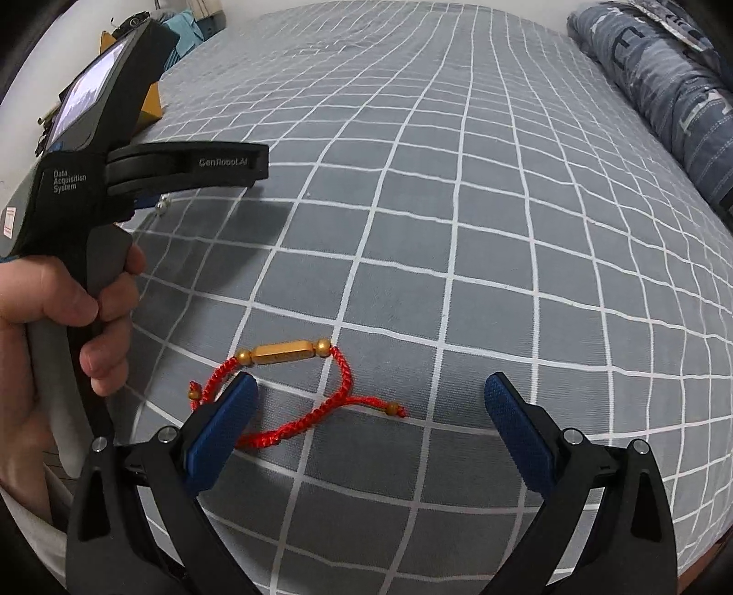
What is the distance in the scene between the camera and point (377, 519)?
0.299 feet

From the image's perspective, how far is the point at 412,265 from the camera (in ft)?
0.482

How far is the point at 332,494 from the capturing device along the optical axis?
0.317ft

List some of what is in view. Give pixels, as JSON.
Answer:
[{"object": "red cord bracelet", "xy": [298, 394]}]

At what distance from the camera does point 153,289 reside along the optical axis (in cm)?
15.2

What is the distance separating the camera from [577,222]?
157 millimetres

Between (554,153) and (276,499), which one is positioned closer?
(276,499)

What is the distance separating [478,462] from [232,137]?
0.327 metres

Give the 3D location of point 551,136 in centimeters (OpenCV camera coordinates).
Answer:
(18.2, -16.7, 21.2)

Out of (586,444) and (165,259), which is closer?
(586,444)

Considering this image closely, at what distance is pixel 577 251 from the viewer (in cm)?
14.7

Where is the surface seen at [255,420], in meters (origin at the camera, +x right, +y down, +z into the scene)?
(-0.054, 0.055, 0.111)

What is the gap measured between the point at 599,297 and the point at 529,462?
0.399 feet

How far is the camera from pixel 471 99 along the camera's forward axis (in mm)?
247

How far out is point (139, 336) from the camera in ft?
0.441

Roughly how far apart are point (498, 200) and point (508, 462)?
0.508 feet

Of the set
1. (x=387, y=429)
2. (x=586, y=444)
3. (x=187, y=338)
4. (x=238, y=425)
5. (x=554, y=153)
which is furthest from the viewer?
(x=554, y=153)

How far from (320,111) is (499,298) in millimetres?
241
